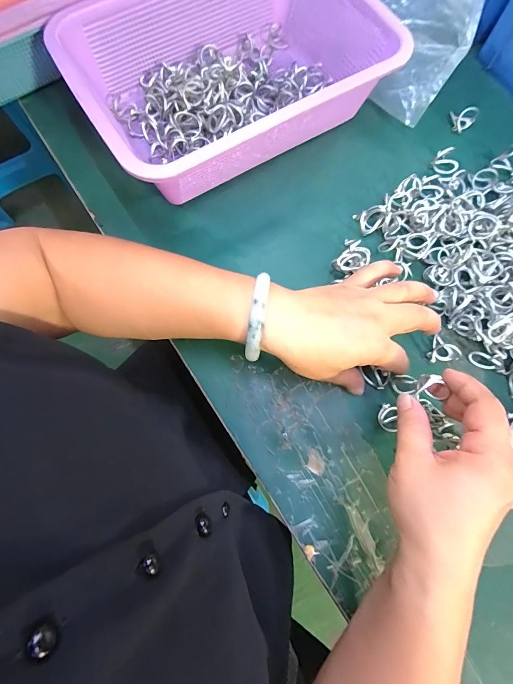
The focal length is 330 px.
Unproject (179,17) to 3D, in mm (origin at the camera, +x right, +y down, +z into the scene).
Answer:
(-85, -359, 360)

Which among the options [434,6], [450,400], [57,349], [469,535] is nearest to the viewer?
[469,535]

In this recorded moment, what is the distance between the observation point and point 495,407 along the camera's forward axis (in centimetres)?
21.3

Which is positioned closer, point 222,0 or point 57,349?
point 57,349

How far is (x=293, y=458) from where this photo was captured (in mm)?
288

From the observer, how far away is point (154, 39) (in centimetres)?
36.3

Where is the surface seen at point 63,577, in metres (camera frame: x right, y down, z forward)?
(-0.079, 0.096, 0.131)

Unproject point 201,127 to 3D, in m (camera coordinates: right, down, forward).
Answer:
(-0.059, -0.230, 0.351)

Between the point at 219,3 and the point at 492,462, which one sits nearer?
the point at 492,462

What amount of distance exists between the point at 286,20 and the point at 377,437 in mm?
492

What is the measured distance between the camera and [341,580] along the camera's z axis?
267 millimetres

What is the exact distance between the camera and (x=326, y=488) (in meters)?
0.282

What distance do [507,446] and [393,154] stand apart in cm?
33.1

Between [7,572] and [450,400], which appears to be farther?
[450,400]

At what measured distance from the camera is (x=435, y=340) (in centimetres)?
31.1

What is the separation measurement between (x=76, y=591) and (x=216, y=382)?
187mm

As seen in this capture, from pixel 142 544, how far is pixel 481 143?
0.514m

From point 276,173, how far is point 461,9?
25.8 centimetres

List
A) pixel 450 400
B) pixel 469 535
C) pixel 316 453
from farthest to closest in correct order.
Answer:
pixel 316 453 → pixel 450 400 → pixel 469 535

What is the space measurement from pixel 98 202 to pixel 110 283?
0.167 m

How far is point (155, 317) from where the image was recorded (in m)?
0.249

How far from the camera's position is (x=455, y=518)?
0.186 meters

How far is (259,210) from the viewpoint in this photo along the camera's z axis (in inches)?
13.94
